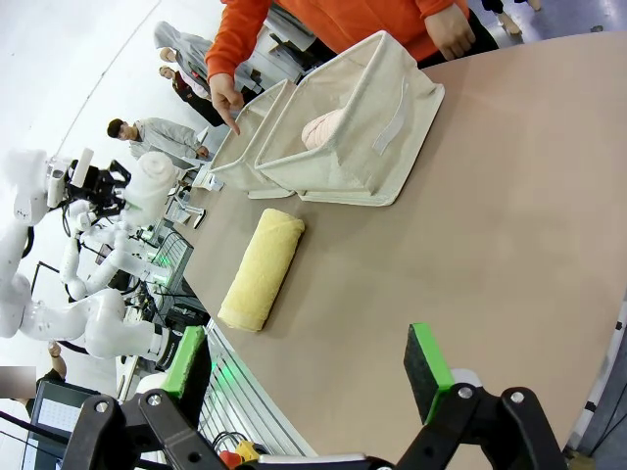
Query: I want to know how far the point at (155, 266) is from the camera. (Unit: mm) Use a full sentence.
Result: The distance from the camera to the point at (155, 266) is 2048 millimetres.
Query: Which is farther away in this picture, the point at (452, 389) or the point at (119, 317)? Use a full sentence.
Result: Looking at the point at (452, 389) and the point at (119, 317), the one further back is the point at (119, 317).
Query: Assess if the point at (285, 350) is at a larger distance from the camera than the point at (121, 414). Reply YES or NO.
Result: YES
